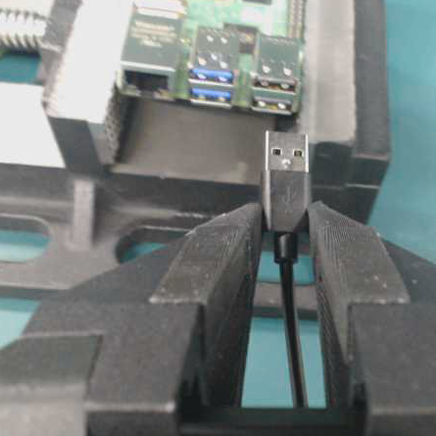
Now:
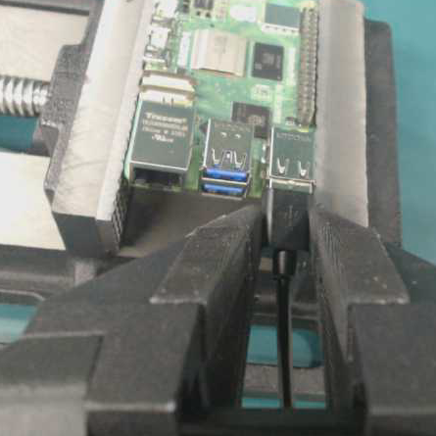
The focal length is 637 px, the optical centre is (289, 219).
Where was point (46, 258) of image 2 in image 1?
[46, 179]
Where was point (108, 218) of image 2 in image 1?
[100, 121]
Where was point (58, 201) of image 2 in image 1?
[52, 107]
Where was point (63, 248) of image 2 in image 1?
[62, 165]
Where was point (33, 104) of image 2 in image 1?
[34, 35]
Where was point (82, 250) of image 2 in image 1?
[80, 166]
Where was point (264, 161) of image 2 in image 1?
[252, 69]
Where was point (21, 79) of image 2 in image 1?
[21, 12]
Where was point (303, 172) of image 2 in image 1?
[287, 72]
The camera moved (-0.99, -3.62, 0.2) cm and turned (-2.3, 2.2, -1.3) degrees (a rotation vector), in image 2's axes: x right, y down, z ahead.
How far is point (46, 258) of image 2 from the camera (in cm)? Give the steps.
Same point in image 1: (46, 179)
Lens distortion: small
Corrected for the turn = (46, 179) rotated by (2.3, -2.2, 1.3) degrees = (18, 147)
Disparity in y = 147 - 258 = -111 px
Pixels from centre = 147 - 219 = -72 px
Depth = (focal length * move down - pixels from centre * move ahead) / disparity = (637 * (-3.62) - (-72) * 0.2) / (-111) = (-2305.94 - (-14.4)) / (-111) = -2291.54 / (-111) = 20.6 cm
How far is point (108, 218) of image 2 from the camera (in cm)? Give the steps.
Same point in image 1: (100, 121)
Lens distortion: small
Corrected for the turn = (100, 121) rotated by (2.3, -2.2, 1.3) degrees = (74, 89)
Disparity in y = 89 - 218 = -129 px
Pixels from centre = 89 - 219 = -130 px
Depth = (focal length * move down - pixels from centre * move ahead) / disparity = (637 * (-3.62) - (-130) * 0.2) / (-129) = (-2305.94 - (-26)) / (-129) = -2279.94 / (-129) = 17.7 cm
